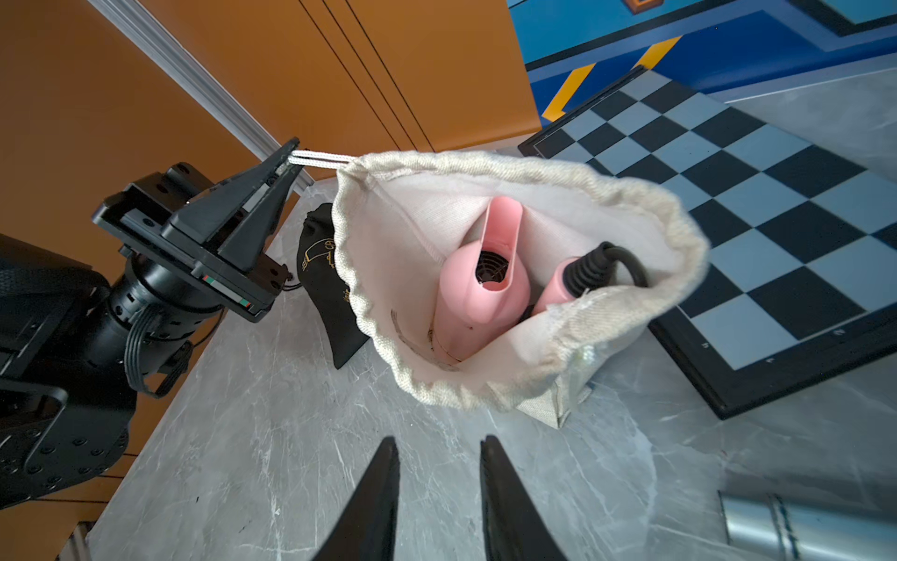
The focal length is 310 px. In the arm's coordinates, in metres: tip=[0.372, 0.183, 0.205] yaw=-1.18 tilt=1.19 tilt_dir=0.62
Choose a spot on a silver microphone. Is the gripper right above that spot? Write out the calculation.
Silver microphone: at (800, 525)
Spot straight below the gripper: (568, 505)
Offset right in the image ≈ 0.114 m
Offset up in the image ≈ -0.012 m
Image right, in the arm's axes = (cos(yaw), sin(yaw)) = (cos(-1.18), sin(-1.18)) = (0.381, -0.925)
Image up, in the arm's axes = (-sin(yaw), cos(yaw)) = (0.925, 0.381)
Move = offset right × image right + offset up × image up = 0.114 × (0.381, -0.925) + (-0.012) × (0.925, 0.381) = (0.032, -0.110) m
Goal = tip + move = (0.372, 0.183) + (0.032, -0.110) = (0.404, 0.073) m
Length of the move = √(0.032² + (-0.110)²) = 0.115 m
Lined up (within 0.02 m)? 0.115 ≥ 0.02, so no
